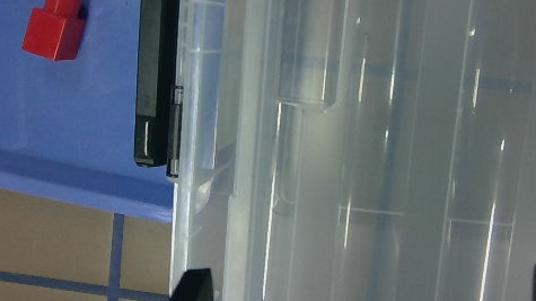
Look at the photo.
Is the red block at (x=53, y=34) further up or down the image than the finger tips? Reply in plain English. In the image, the red block at (x=53, y=34) appears further up.
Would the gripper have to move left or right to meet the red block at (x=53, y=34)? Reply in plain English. Easy: left.
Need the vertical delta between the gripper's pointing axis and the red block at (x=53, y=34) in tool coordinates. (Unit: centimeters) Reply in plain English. That's 7.2 cm up, gripper frame.
